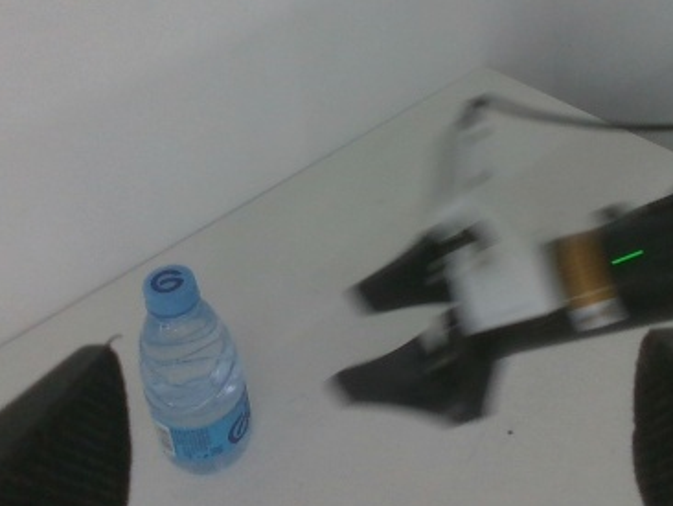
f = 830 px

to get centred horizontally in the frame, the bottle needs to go right.
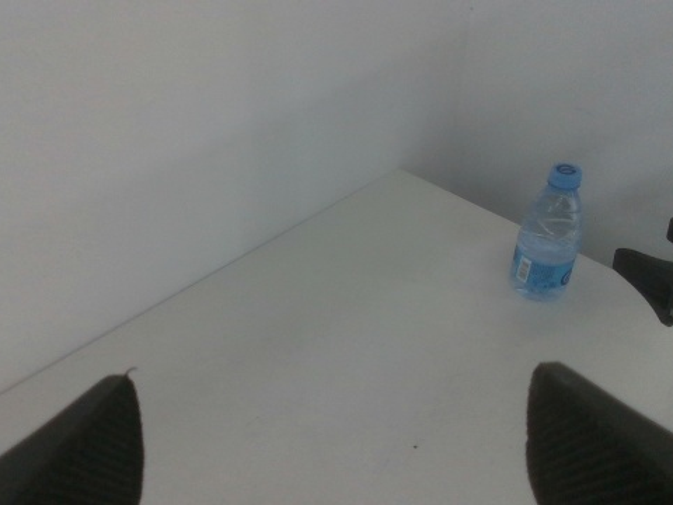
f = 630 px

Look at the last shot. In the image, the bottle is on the right.
